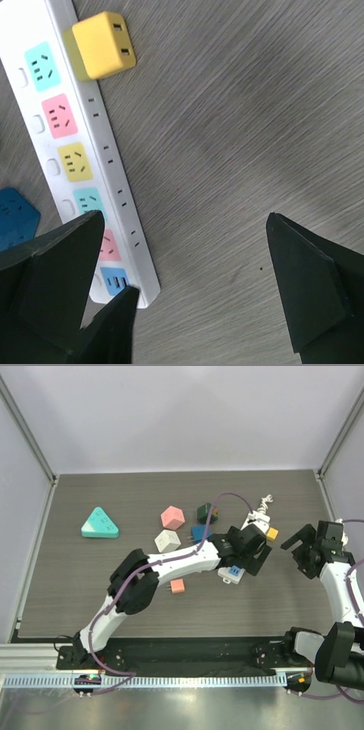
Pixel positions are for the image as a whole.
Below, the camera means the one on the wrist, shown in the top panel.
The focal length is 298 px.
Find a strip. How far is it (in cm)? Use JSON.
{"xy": [59, 121], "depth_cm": 25.8}
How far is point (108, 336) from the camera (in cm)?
19.8
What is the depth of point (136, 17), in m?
0.228
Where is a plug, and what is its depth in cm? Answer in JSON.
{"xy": [102, 44], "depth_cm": 21.9}
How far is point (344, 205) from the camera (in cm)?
20.6
